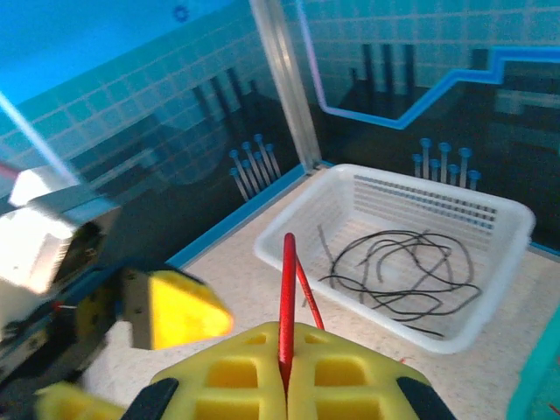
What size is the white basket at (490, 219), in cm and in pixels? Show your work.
Actual span ≈ 35.0 cm
Opposite edges: (305, 192), (503, 291)
Apparent span = √((503 - 305)² + (291 - 192)²) = 221 px
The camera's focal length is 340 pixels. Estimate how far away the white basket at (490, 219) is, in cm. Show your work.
Distance = focal length × actual span / apparent span = 340 × 35.0 / 221 = 53.8 cm
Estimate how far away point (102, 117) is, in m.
0.606
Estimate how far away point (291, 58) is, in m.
0.756
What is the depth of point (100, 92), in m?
0.589
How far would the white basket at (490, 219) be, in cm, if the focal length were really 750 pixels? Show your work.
Distance = focal length × actual span / apparent span = 750 × 35.0 / 221 = 118.8 cm
